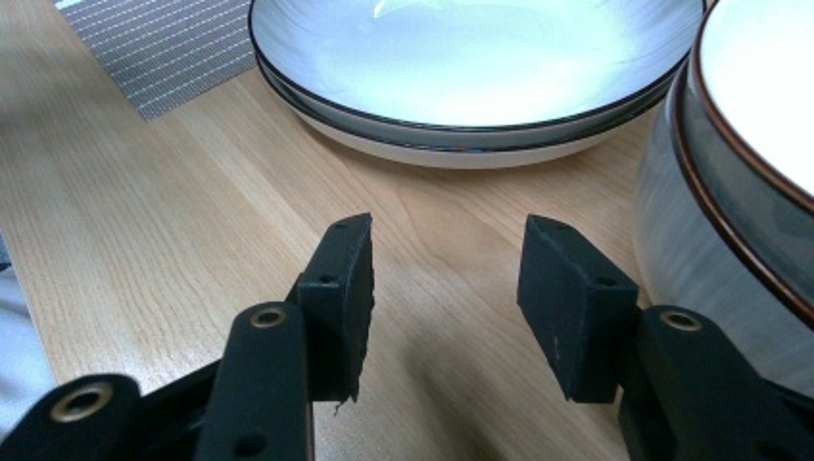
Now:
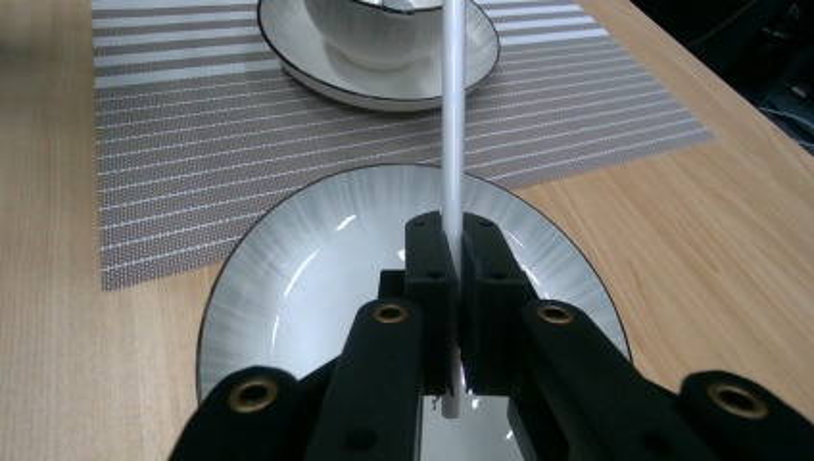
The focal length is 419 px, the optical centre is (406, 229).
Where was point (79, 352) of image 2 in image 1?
[148, 163]
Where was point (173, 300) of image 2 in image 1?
[216, 106]
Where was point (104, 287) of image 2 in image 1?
[146, 119]
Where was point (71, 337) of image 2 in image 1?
[135, 156]
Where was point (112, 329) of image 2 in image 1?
[170, 140]
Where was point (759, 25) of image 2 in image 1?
out of view
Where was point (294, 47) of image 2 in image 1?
out of view
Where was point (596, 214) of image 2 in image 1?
out of view
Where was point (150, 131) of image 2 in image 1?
[129, 19]
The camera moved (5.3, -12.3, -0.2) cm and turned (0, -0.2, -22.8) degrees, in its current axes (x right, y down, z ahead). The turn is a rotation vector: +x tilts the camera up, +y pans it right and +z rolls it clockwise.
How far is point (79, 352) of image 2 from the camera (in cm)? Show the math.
In image 1: (148, 163)
Lens distortion: small
Corrected for the turn = (148, 163) rotated by (0, 0.2, 22.8) degrees = (196, 69)
Parallax in y = 69 - 352 = -283 px
Pixels from centre = 69 - 229 = -160 px
Depth = (focal length × move down - pixels from centre × move ahead) / parallax = (419 × (-12.3) - (-160) × (-0.2)) / (-283) = (-5153.7 - 32) / (-283) = -5185.7 / (-283) = 18.3 cm
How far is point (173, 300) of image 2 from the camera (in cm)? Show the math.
In image 1: (216, 106)
Lens distortion: small
Corrected for the turn = (216, 106) rotated by (0, 0.2, 22.8) degrees = (280, 43)
Parallax in y = 43 - 300 = -257 px
Pixels from centre = 43 - 229 = -186 px
Depth = (focal length × move down - pixels from centre × move ahead) / parallax = (419 × (-12.3) - (-186) × (-0.2)) / (-257) = (-5153.7 - 37.2) / (-257) = -5190.9 / (-257) = 20.2 cm
